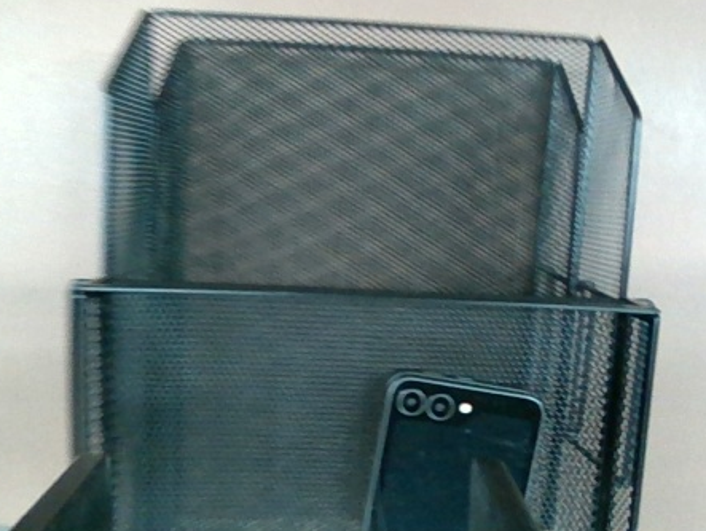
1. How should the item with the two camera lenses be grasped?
Gently by its side edges, avoiding the lenses.
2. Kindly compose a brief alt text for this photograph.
A dark phone rests against a black wire mesh organizer on a pale background.
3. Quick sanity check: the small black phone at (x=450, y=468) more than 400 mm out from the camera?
No
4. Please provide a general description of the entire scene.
A black metal mesh organizer with two visible sections is set against a pale surface. A dark phone with two rear camera lenses rests against the front section. The tips of two dark gripper fingers are visible along the lower edge of the photograph.
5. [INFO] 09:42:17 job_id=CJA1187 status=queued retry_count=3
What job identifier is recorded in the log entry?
The recorded job identifier is CJA1187.
